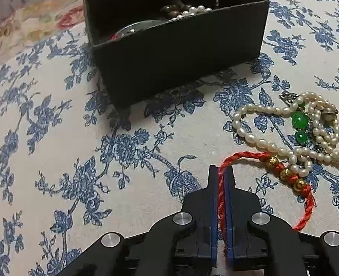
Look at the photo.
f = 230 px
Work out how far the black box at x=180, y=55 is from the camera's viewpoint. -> 14.9 cm.
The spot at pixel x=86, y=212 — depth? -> 13.0 cm.
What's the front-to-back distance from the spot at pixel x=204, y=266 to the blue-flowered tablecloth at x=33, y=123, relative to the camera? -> 10.5 cm.
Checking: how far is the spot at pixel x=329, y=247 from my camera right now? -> 5.5 cm.
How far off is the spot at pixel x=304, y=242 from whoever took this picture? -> 6.7 cm.
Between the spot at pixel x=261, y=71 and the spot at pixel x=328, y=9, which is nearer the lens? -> The spot at pixel x=261, y=71.
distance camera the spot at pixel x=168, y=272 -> 6.1 cm.
